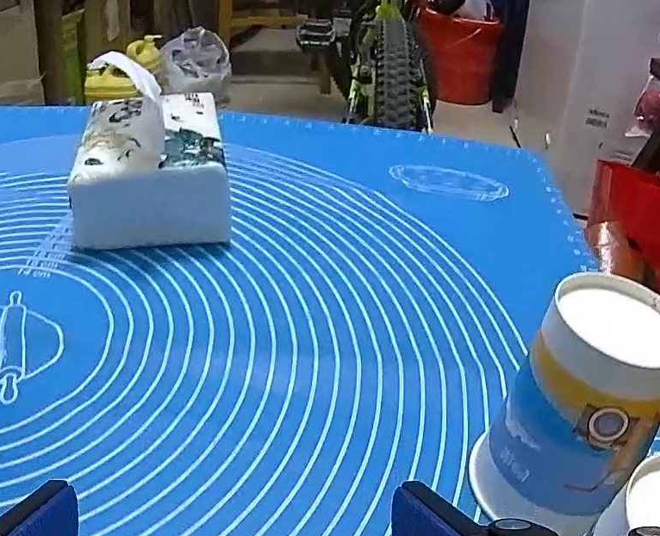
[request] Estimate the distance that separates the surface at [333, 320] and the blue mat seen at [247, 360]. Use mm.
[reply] 52 millimetres
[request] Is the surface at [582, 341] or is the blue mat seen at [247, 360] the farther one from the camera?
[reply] the blue mat seen at [247, 360]
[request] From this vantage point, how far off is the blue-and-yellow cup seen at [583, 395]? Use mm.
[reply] 192 millimetres
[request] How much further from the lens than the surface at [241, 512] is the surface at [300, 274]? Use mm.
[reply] 135 millimetres
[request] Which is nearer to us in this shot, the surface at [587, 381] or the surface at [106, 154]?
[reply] the surface at [587, 381]
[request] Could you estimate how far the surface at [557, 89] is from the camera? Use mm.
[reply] 1461 millimetres
